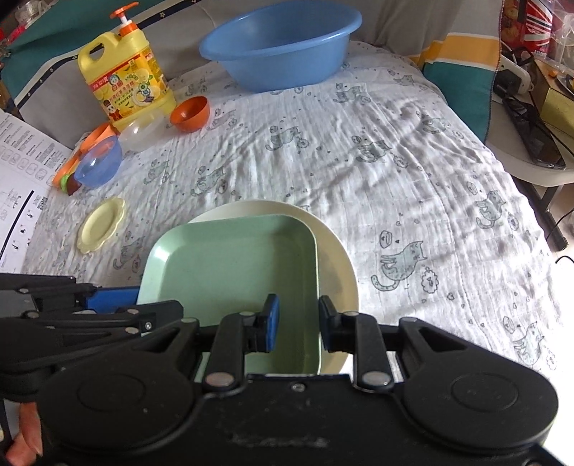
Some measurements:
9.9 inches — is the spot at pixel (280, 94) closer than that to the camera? nope
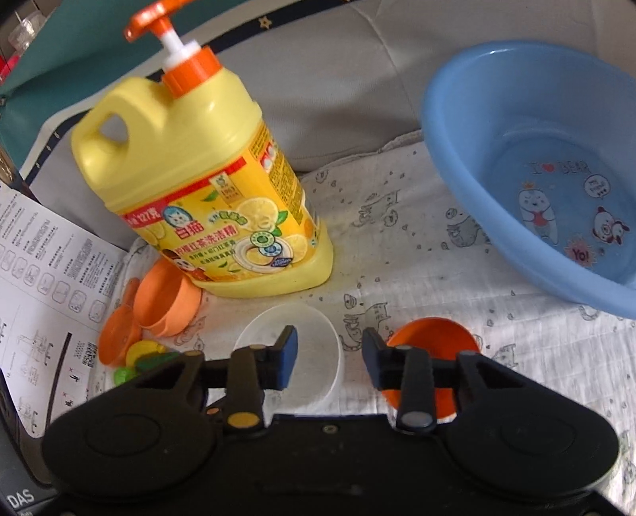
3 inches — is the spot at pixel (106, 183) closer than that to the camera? nope
